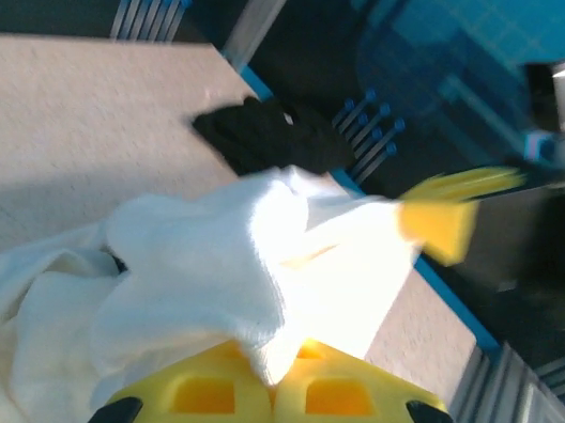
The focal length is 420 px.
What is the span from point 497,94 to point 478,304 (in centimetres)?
34.4

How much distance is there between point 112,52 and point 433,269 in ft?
2.089

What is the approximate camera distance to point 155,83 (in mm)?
621

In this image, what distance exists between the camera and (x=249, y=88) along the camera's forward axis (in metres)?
0.778

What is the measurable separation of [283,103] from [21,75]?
0.399 meters

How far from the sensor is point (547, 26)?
56.1 centimetres

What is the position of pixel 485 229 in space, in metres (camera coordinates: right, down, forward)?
(0.103, 0.009, 0.214)

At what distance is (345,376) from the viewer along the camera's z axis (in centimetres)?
7.2

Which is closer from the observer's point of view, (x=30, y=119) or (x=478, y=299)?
(x=30, y=119)

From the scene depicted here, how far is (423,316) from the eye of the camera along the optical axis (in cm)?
62.1

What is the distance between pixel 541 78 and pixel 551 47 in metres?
0.442

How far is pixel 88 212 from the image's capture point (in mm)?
416

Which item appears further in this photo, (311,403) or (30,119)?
(30,119)

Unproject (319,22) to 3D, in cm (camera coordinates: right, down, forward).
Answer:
(6.6, -34.0, 74.2)

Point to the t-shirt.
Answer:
(215,268)

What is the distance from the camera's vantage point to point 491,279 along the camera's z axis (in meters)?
0.223

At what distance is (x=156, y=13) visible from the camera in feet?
2.114

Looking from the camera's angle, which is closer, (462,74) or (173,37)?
(462,74)
